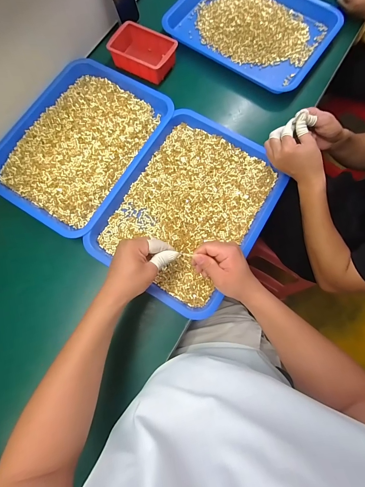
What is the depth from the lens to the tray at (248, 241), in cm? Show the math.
Opposite edges: (249, 139), (149, 293)
Actual span across the line of sight ≈ 38.9 cm
Apparent span = √((249 - 149)² + (293 - 139)²) = 184 px
Focal length ≈ 260 px
Depth = focal length × actual span / apparent span = 260 × 38.9 / 184 = 55.0 cm
